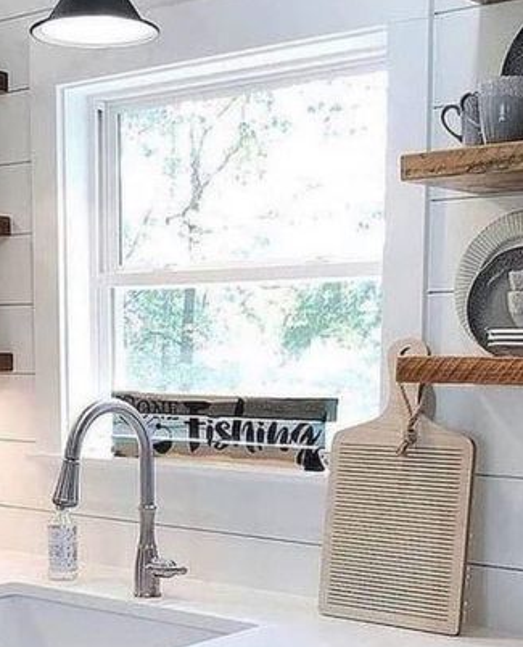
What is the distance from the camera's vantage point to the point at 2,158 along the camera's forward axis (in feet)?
10.3

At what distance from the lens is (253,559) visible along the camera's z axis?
2691mm

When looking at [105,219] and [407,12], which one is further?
[105,219]

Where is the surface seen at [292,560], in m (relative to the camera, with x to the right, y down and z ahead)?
(0.06, 0.49, 2.63)

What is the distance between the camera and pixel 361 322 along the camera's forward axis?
2699mm

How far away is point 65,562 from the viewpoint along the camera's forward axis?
2.76 m

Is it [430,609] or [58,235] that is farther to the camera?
[58,235]

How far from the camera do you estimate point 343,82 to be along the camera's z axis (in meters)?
2.73

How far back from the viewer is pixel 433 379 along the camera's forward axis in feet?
7.17

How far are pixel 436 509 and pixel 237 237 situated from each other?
0.82 m

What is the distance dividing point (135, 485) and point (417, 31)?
113 centimetres

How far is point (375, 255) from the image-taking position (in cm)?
267

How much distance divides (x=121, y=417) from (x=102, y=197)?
0.60m

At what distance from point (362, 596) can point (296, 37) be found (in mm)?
1095

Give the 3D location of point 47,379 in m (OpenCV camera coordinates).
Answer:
(-0.51, 0.13, 3.03)

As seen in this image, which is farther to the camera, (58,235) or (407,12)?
(58,235)

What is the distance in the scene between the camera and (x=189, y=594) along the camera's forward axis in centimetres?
263

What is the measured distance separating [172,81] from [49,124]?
32 centimetres

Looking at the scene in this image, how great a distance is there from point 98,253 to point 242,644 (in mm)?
1186

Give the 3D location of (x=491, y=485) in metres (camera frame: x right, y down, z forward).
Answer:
(0.42, 0.30, 2.39)

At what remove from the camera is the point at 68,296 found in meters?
3.03
